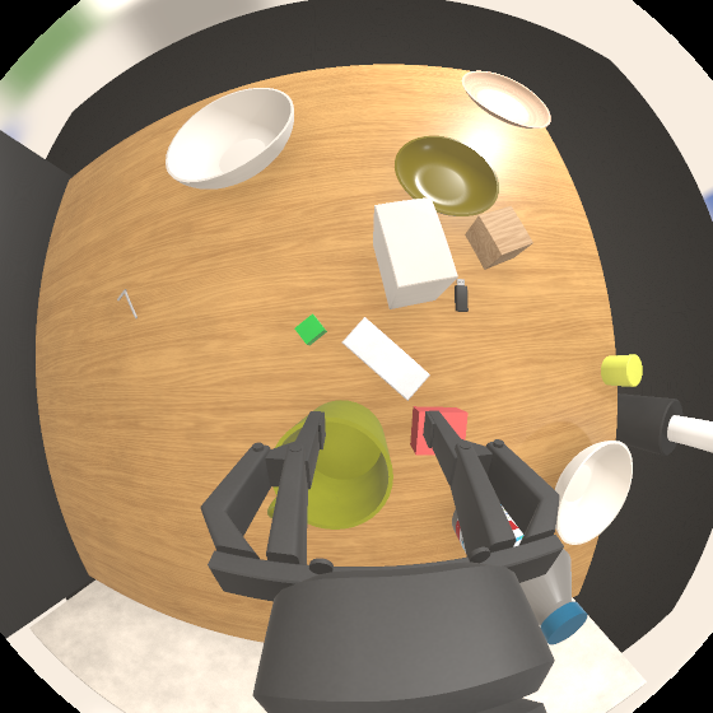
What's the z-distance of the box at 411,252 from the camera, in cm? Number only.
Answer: 18.8
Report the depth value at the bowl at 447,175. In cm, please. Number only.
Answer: 26.1
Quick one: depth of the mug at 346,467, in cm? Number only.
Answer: 25.4
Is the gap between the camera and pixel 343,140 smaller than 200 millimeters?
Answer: No
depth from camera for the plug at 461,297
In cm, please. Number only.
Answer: 25.4
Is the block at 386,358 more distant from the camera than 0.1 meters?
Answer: Yes
